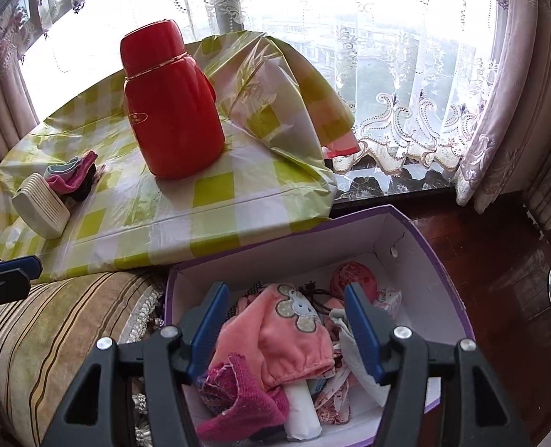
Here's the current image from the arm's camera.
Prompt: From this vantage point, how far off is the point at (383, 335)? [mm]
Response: Maybe 72 mm.

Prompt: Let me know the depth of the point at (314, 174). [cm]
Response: Around 29.4 cm.

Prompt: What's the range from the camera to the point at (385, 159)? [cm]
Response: The depth is 90.0 cm.

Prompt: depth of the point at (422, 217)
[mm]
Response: The camera is 972 mm from the point at (422, 217).

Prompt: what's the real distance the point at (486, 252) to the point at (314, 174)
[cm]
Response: About 110.8 cm apart.

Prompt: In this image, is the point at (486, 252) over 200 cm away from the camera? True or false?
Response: false

